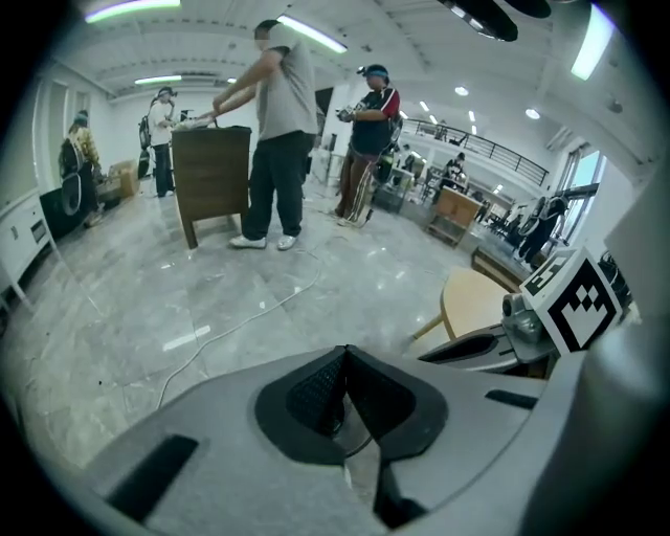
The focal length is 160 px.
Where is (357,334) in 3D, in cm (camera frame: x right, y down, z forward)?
(7.6, 30.4, 69.9)

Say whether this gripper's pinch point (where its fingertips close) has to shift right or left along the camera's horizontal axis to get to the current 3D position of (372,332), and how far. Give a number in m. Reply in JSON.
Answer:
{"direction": "right", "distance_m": 0.142}

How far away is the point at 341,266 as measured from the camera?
1.09m

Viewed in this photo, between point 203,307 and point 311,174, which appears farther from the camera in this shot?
point 311,174

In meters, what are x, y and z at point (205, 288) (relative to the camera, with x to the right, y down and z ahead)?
(-0.690, 0.100, 0.663)

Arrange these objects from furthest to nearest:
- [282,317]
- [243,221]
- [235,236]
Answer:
[235,236], [243,221], [282,317]

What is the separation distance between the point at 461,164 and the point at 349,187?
12.236ft

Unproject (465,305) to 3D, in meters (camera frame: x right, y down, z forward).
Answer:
(0.286, 0.084, 0.306)

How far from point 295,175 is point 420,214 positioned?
8.056 feet

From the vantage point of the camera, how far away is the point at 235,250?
3.095 ft

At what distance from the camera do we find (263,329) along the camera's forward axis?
1.987ft

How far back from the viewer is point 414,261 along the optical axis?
1424 millimetres

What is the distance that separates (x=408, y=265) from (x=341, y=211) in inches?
38.88

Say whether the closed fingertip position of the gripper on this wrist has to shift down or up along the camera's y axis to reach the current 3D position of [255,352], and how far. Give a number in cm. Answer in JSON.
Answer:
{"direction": "down", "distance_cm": 26.6}

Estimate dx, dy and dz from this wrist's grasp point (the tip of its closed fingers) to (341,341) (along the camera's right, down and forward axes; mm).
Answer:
(-4, 265, 544)

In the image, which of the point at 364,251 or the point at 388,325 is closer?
the point at 388,325

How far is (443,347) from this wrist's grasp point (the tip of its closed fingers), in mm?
124

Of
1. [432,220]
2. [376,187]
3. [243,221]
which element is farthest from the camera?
[376,187]

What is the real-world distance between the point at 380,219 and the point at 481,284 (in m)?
1.96

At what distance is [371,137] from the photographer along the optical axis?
1.15 m

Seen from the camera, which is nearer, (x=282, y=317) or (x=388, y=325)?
(x=282, y=317)

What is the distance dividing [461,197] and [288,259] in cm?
231.3

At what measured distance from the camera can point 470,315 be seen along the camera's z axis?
28.1cm

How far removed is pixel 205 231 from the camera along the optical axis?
1.02 meters

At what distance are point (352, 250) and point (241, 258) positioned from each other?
825 millimetres

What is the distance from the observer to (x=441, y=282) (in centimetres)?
125.7

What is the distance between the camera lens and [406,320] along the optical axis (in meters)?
0.83
